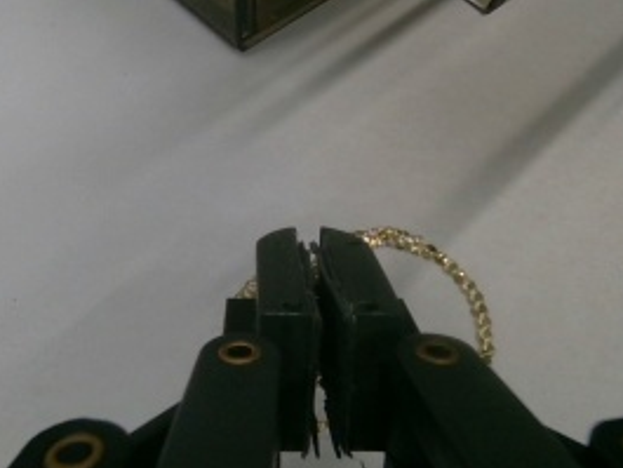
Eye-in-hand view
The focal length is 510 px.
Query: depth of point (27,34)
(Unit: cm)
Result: 18.5 centimetres
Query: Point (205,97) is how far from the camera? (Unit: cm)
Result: 18.0 centimetres
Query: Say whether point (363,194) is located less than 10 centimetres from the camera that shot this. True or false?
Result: False
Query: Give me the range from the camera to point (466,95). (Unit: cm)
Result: 19.3 centimetres
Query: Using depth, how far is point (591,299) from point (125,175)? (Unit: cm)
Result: 14.7 centimetres
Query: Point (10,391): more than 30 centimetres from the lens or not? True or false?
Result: False
